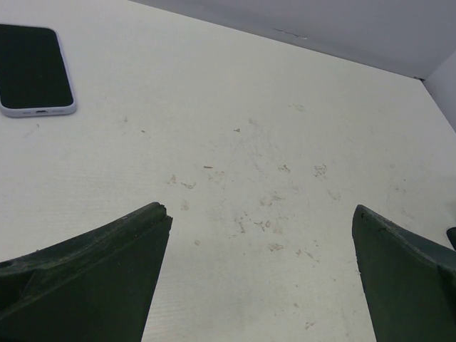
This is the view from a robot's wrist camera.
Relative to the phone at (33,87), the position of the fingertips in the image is lower.
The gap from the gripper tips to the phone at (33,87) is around 0.370 m.
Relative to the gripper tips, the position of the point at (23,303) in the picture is lower.
